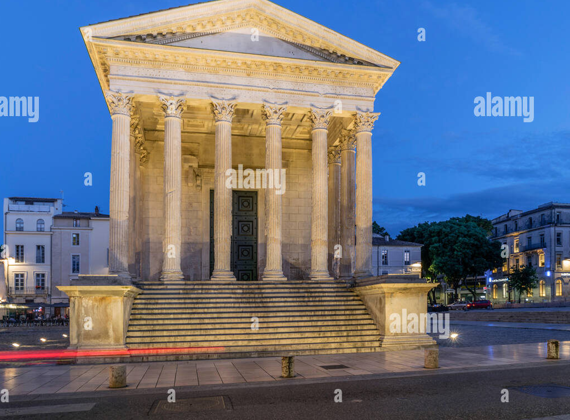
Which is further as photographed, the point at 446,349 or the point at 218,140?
the point at 218,140

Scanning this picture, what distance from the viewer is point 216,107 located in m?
23.4

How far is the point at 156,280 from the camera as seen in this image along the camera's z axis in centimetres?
2761

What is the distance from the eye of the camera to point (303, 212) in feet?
101

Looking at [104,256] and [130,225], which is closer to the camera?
[130,225]

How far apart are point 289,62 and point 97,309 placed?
14749 millimetres

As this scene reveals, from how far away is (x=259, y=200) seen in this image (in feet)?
101

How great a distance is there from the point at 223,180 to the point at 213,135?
8.52m

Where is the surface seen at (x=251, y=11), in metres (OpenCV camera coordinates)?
(-1.69, -9.91, 23.81)

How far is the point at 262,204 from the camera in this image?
30638mm

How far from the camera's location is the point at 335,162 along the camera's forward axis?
30.0 metres

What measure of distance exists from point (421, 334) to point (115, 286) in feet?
40.1

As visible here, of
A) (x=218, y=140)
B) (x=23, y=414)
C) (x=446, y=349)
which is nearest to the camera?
(x=23, y=414)

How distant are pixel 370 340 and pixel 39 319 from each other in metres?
39.8

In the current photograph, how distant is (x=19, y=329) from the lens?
132ft

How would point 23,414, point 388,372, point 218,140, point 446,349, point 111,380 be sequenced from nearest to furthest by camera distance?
1. point 23,414
2. point 111,380
3. point 388,372
4. point 446,349
5. point 218,140

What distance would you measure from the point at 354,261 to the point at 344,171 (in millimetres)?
5676

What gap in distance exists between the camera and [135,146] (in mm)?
26685

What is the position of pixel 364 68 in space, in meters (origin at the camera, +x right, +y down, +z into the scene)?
(4.05, -7.23, 24.77)

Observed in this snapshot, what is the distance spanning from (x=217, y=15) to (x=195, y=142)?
9.10 m

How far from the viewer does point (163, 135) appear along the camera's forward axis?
2908 cm

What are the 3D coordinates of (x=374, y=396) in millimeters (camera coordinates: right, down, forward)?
(1961, 4095, 10733)

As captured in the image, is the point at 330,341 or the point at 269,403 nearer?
the point at 269,403
